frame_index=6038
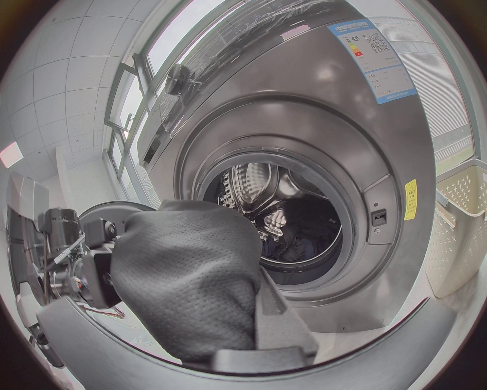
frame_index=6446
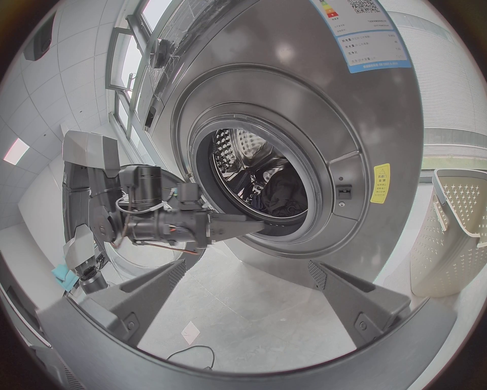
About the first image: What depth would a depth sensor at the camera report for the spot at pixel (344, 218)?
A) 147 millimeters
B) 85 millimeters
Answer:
A
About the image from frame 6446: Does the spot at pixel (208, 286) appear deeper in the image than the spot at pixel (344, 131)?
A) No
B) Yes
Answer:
B
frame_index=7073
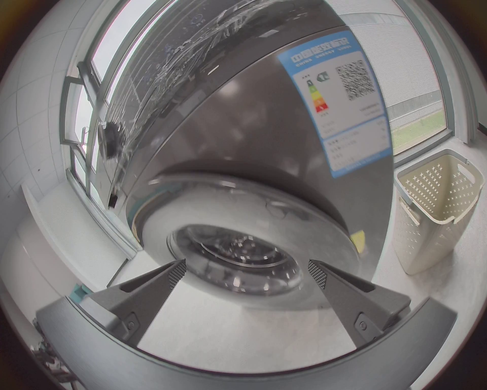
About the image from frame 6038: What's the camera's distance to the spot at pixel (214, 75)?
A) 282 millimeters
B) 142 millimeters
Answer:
B
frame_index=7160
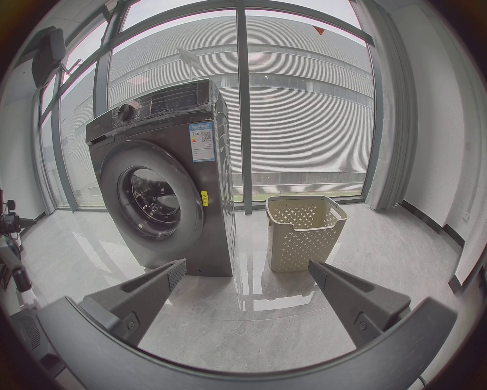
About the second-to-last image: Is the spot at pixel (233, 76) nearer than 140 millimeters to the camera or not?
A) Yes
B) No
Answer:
A
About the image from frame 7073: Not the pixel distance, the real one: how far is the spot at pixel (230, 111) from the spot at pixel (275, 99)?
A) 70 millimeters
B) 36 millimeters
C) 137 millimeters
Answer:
B
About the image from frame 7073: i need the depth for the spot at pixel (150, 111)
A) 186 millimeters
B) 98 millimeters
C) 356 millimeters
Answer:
B
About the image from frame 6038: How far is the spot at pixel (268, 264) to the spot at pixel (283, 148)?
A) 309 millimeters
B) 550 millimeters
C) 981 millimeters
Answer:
A
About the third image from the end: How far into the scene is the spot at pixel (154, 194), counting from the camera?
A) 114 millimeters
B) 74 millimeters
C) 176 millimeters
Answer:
C
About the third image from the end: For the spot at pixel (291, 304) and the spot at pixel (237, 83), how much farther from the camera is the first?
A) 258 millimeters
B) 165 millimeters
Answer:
A
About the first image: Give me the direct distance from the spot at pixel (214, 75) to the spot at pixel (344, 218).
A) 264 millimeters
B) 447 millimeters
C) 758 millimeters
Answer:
A
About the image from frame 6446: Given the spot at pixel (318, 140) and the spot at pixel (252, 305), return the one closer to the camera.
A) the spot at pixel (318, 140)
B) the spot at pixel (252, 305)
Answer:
A
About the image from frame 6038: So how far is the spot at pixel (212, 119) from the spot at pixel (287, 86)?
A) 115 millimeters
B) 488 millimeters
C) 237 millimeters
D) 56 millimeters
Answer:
A
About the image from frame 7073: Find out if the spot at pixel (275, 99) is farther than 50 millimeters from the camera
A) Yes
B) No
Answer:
A
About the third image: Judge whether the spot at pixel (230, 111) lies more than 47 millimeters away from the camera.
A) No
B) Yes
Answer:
B
